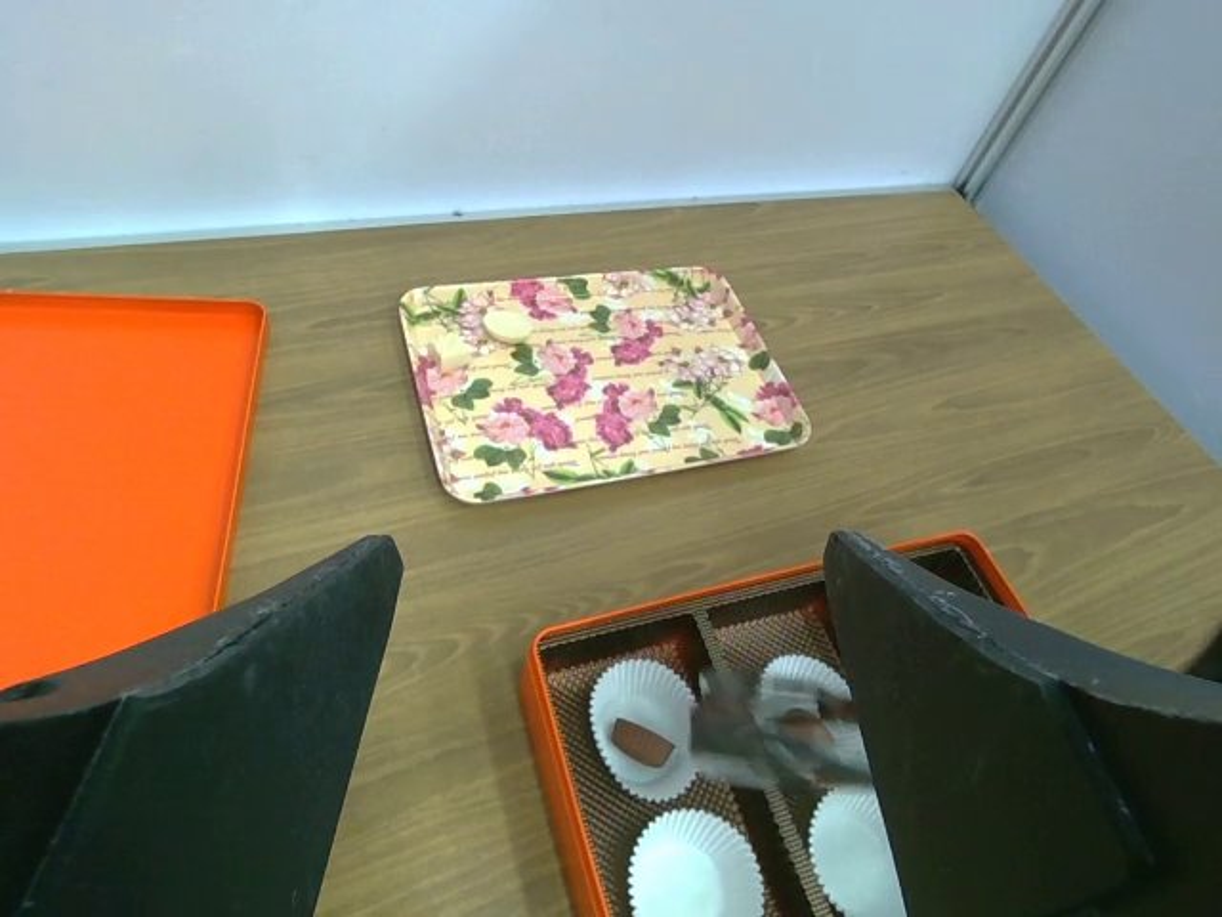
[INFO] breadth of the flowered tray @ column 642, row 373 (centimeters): 30
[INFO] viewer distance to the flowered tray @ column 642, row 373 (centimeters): 61
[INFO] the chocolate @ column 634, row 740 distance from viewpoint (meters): 0.43
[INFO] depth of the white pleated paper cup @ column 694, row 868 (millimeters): 389
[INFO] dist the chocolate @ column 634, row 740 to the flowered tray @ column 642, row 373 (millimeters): 299
